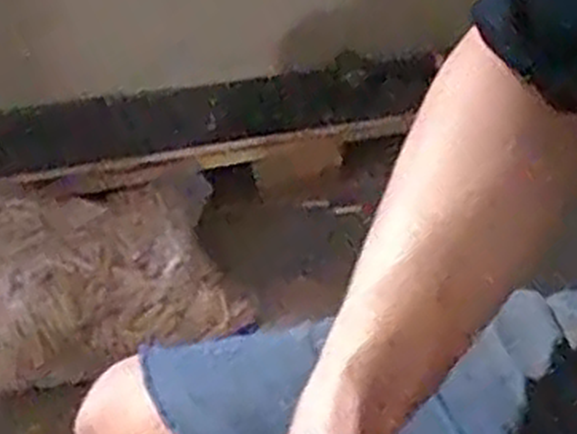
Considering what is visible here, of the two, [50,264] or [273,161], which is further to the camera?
[273,161]

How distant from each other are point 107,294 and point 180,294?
93mm

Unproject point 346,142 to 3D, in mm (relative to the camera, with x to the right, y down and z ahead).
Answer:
(80, -102, 1260)

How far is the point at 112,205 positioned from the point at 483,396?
2.384 ft

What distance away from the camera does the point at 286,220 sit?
1.229m

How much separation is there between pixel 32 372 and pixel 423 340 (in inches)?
30.03

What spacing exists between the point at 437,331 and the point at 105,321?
72.1 centimetres

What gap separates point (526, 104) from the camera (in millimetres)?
424

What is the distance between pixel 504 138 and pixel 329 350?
0.415ft

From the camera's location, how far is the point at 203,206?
1151 mm

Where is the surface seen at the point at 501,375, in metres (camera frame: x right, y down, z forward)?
(0.119, 0.089, 0.515)

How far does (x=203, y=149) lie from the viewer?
1217 millimetres

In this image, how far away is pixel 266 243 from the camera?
1.206 metres

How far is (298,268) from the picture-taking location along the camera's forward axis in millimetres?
1230

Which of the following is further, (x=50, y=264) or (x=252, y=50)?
(x=252, y=50)

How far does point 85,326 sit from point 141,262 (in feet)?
0.324

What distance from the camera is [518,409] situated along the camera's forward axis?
0.509 m

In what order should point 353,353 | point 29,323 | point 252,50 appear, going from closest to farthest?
point 353,353 → point 29,323 → point 252,50

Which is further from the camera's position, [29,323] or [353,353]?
[29,323]

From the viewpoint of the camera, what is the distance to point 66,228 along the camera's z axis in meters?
1.123

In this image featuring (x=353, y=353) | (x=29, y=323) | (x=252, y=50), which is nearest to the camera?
(x=353, y=353)

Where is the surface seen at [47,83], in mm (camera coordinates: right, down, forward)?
(-294, -162, 1108)

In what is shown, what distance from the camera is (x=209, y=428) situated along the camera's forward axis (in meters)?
0.540
